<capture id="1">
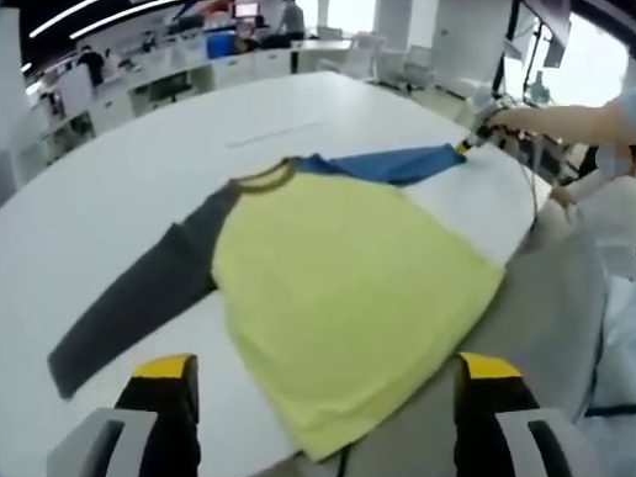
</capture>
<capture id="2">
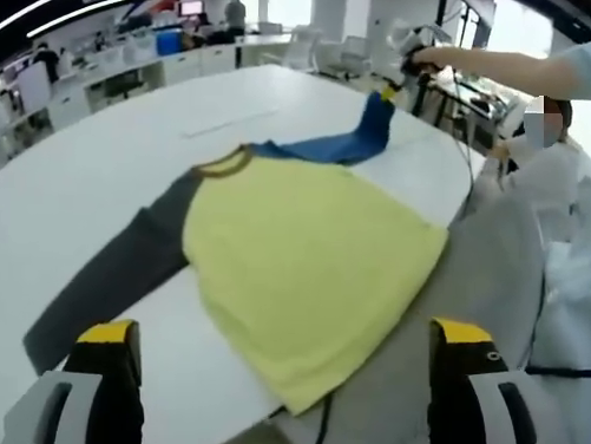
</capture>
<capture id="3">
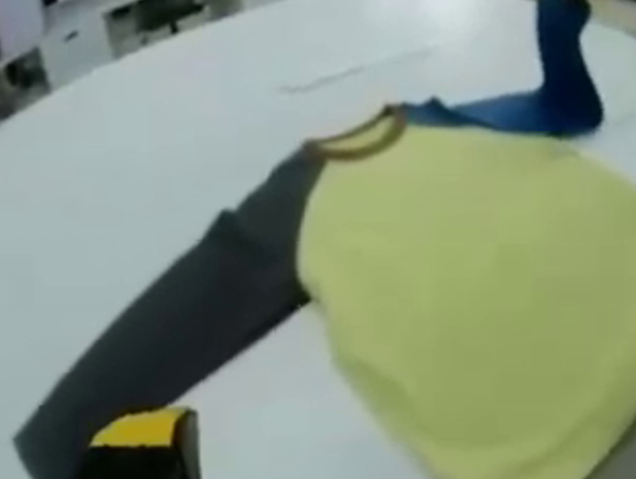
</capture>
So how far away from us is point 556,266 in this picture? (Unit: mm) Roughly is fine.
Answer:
327 millimetres.
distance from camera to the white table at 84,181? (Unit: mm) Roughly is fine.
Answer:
578 millimetres.
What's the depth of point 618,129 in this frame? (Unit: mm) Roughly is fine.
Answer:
459 millimetres.
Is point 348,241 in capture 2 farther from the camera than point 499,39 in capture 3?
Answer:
No.
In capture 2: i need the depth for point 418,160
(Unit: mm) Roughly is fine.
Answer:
570 millimetres.
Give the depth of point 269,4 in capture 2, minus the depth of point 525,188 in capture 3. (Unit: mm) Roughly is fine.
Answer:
3819 millimetres.
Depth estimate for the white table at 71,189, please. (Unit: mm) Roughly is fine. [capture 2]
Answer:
403 millimetres.
